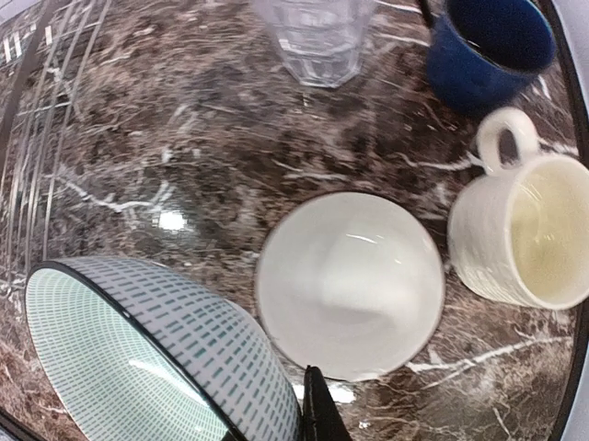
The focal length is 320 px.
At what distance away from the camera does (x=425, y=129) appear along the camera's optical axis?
232mm

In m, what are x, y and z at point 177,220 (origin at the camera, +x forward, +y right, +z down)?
(0.260, -0.093, 0.000)

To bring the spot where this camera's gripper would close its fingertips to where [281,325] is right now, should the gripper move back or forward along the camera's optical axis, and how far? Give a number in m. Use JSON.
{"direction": "forward", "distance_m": 0.083}

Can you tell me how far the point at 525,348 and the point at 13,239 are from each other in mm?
574

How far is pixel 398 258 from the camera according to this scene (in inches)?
6.70

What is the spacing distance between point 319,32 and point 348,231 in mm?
124

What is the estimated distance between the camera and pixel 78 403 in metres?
0.098

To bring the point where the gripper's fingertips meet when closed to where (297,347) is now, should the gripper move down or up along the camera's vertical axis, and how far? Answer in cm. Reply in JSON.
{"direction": "down", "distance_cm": 2.2}

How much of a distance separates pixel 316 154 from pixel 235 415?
0.704 ft

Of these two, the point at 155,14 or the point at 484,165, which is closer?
the point at 484,165

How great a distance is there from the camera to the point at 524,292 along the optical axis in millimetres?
134

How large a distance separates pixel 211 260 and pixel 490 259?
0.204 m

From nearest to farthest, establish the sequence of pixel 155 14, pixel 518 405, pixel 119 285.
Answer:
1. pixel 119 285
2. pixel 518 405
3. pixel 155 14

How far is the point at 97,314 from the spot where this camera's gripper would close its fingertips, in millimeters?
77

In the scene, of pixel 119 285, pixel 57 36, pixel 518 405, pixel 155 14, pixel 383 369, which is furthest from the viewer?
pixel 57 36

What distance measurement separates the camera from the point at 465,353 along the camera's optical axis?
8.32 inches

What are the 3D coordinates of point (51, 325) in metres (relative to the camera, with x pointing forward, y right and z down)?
(0.094, -0.090, 0.040)

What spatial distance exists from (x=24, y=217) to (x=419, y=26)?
1.604ft

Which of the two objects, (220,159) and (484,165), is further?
(220,159)

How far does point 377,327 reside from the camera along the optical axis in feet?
0.555

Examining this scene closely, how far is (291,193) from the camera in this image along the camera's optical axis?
246 mm

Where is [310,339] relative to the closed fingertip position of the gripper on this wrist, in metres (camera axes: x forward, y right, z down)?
(0.079, 0.014, 0.016)

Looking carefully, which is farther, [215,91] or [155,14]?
[155,14]

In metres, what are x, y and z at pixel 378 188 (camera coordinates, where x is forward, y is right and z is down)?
(0.235, 0.071, -0.025)

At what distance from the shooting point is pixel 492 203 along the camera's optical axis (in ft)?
0.511

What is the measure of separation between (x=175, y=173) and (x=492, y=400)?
345 millimetres

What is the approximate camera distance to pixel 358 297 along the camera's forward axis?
17.2cm
